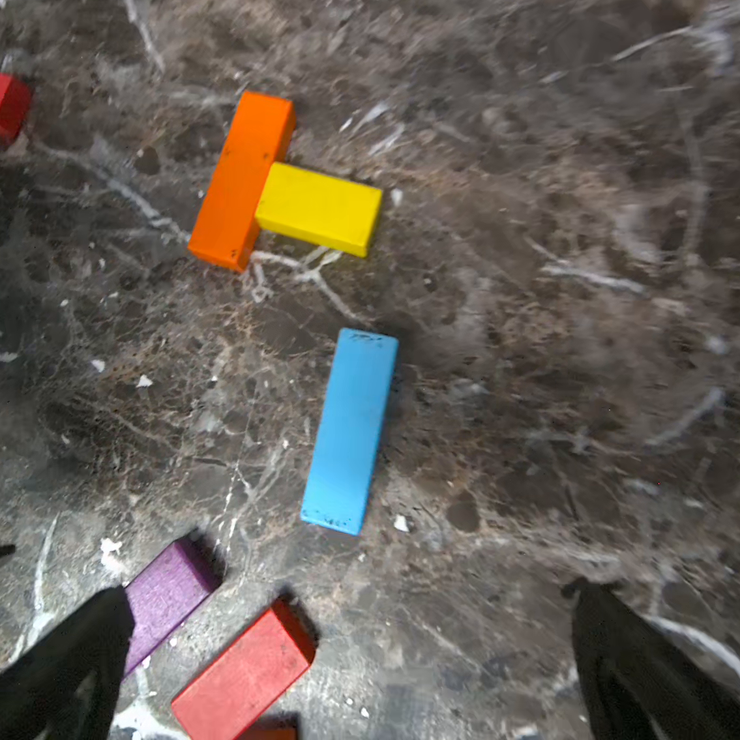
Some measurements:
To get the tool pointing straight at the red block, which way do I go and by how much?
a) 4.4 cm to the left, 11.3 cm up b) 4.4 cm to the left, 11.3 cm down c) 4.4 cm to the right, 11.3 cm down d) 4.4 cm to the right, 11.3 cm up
b) 4.4 cm to the left, 11.3 cm down
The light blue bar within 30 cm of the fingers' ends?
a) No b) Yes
b) Yes
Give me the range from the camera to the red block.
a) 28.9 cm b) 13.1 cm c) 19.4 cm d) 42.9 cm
c) 19.4 cm
